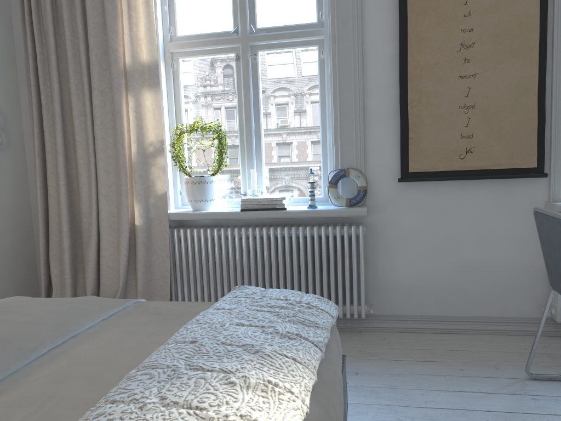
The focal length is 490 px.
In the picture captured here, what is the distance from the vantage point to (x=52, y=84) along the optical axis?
9.39 feet

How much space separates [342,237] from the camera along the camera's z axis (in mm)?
2930

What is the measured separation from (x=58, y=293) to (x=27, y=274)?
0.48m

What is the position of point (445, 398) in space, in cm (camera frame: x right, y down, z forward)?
(70, 76, 206)

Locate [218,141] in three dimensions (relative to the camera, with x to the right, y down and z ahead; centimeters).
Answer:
(-38, -48, 297)

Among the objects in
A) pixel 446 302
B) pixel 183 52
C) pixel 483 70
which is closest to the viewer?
pixel 483 70

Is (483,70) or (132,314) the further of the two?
(483,70)

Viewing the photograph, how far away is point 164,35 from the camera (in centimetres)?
306

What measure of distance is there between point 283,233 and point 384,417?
1248 millimetres

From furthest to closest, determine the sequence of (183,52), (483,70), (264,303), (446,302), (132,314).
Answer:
1. (183,52)
2. (446,302)
3. (483,70)
4. (132,314)
5. (264,303)

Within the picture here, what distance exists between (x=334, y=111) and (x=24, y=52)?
6.17 ft

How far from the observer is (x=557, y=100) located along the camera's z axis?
8.52ft

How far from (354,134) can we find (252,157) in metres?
0.65

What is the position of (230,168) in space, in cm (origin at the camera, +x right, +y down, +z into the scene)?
(-32, -33, 314)

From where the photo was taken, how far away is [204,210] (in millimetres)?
3005

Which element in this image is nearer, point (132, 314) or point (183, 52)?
point (132, 314)

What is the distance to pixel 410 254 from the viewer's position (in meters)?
2.86

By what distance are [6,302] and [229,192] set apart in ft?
5.40

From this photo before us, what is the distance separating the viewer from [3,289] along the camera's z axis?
120 inches

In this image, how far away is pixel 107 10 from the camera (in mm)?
2754

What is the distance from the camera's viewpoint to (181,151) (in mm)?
3164

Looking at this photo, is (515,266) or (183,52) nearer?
(515,266)

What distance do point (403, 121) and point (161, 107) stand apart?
58.3 inches
